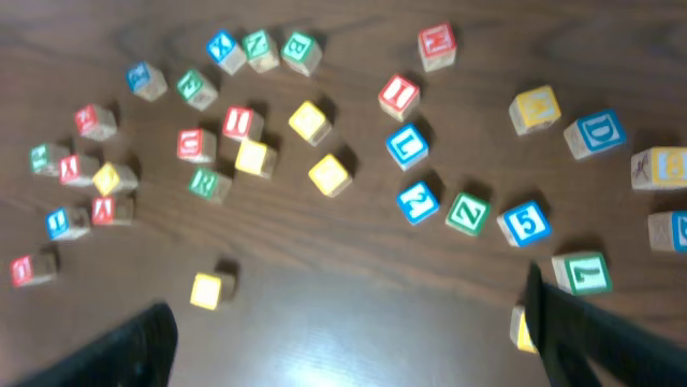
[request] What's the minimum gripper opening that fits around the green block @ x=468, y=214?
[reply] 3.0 centimeters
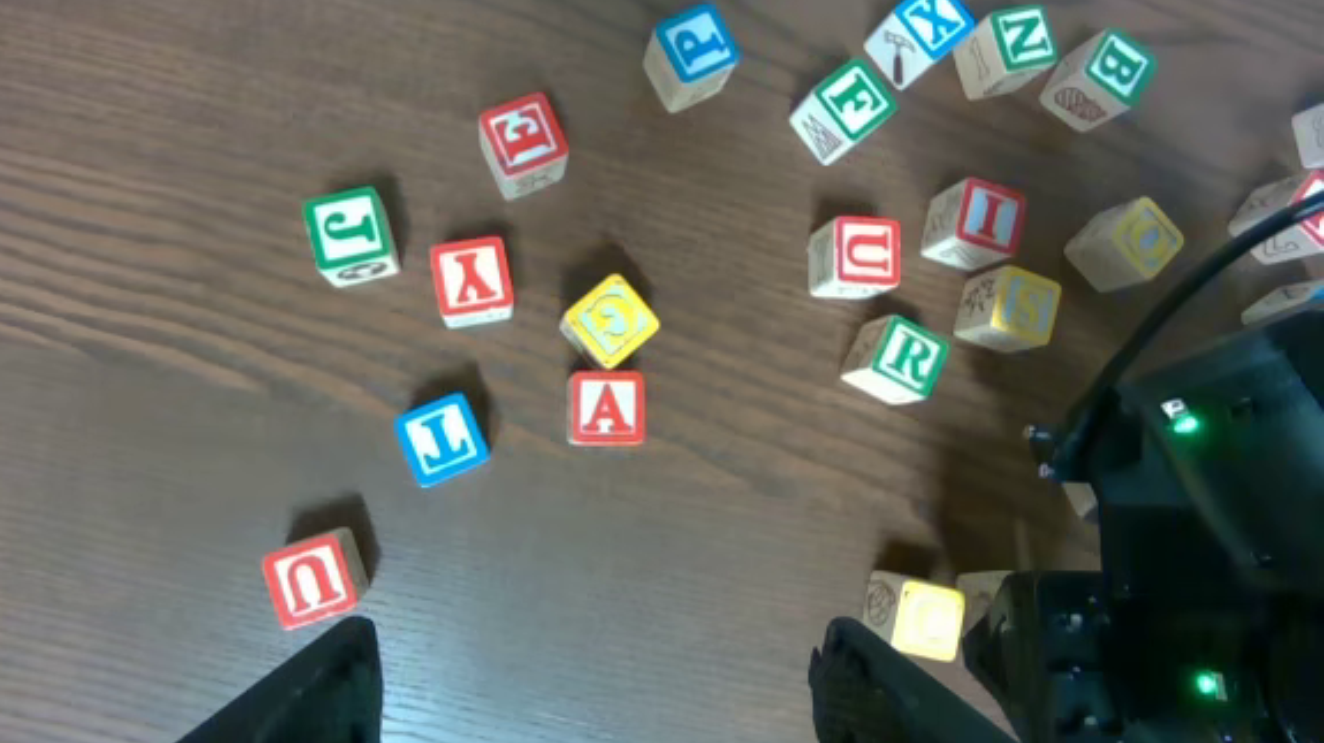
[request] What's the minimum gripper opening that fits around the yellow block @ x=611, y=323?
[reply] 3.3 centimeters
